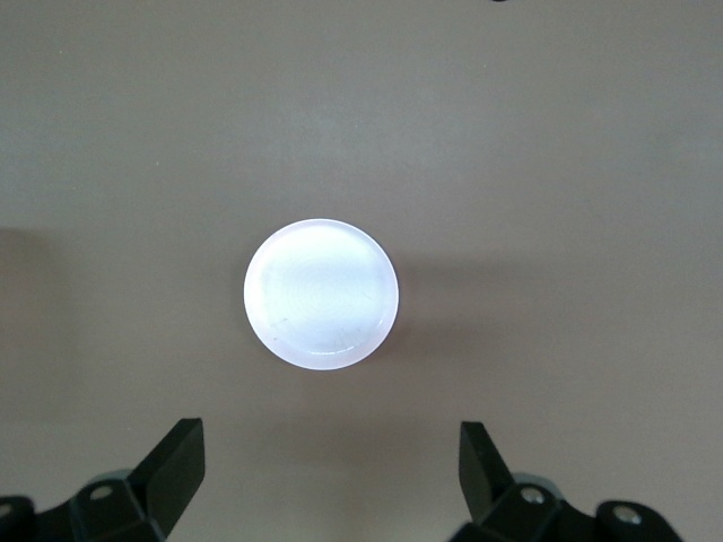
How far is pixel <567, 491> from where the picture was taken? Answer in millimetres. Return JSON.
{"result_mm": 570}
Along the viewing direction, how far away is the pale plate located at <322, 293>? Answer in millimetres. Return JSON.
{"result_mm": 536}
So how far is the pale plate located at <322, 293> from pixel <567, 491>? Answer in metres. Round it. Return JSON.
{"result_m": 0.41}
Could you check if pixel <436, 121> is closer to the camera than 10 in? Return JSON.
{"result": false}
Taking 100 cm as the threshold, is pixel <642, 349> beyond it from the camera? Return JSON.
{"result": false}
